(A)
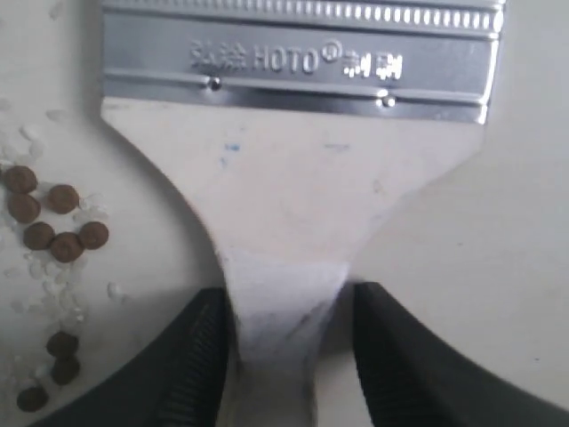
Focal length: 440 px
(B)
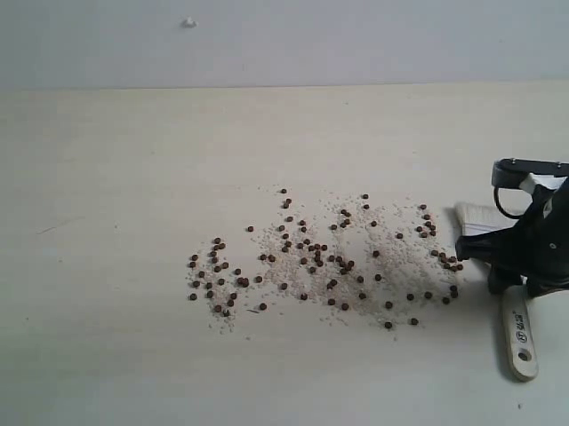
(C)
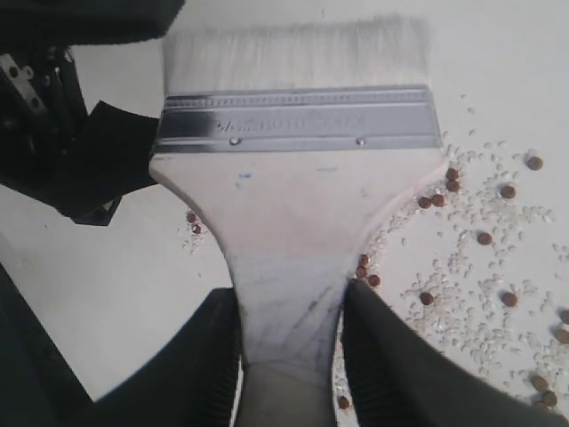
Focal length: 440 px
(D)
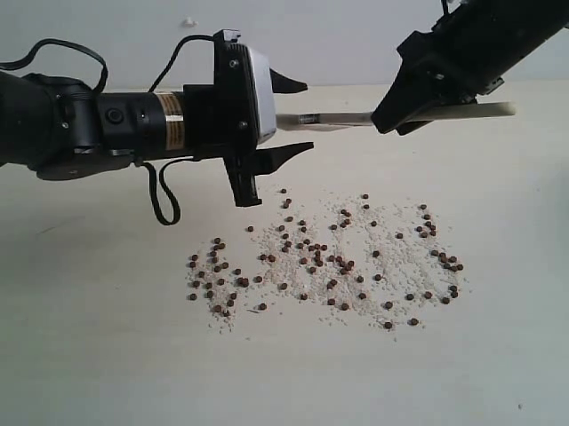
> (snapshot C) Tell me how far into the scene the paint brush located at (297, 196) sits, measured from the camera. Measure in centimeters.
~11.1 centimeters
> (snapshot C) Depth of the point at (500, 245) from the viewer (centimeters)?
~26.1 centimeters
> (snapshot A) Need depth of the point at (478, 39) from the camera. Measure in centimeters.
~10.0 centimeters
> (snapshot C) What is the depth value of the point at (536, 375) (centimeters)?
~24.8 centimeters
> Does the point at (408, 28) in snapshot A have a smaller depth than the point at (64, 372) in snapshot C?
Yep
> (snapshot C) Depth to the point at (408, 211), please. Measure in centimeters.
~29.0 centimeters
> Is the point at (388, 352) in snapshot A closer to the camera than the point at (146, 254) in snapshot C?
Yep
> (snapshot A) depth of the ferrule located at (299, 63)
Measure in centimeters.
~10.0 centimeters
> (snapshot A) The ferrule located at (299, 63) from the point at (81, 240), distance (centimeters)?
~7.4 centimeters
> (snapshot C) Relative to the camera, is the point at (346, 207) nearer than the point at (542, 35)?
Yep
